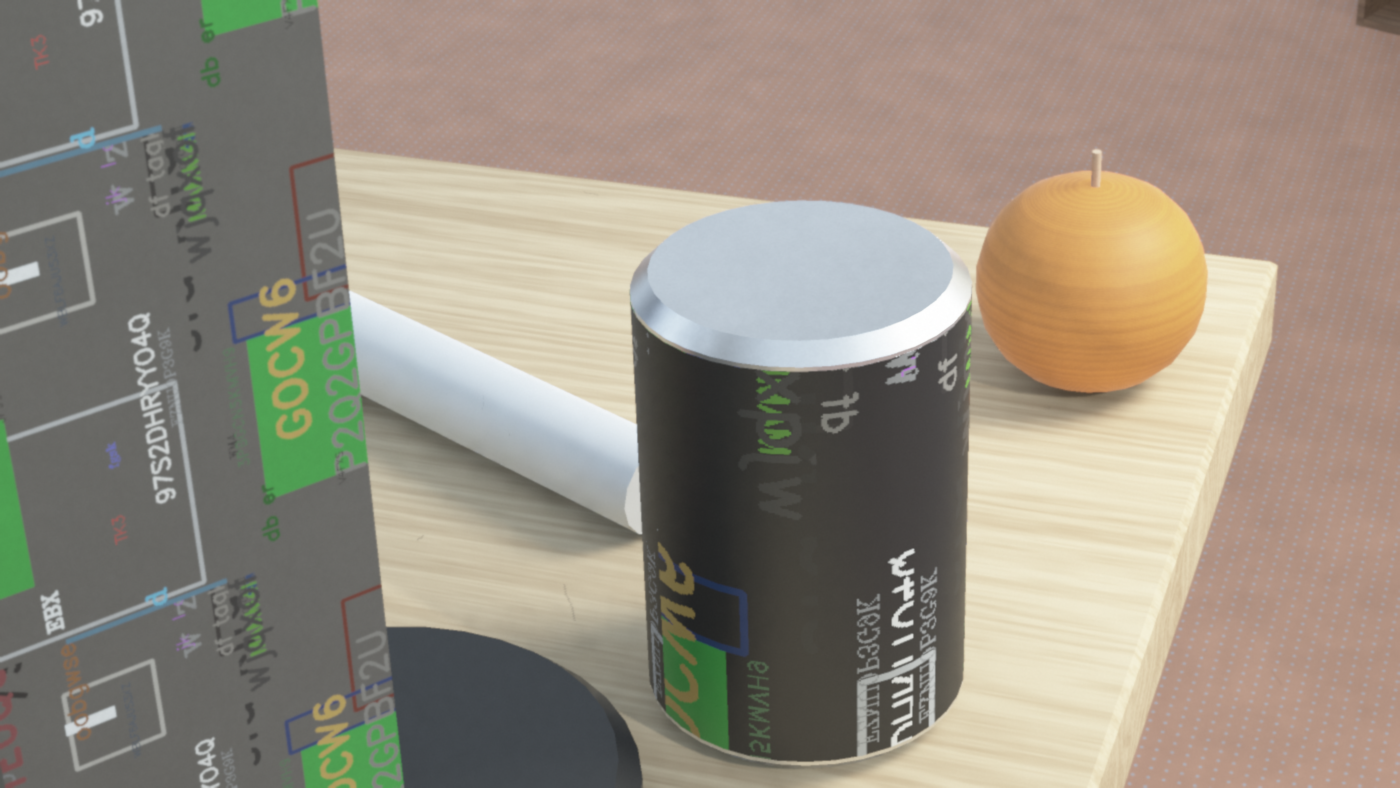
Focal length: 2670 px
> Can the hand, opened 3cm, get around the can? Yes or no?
no
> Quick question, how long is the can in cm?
12.7
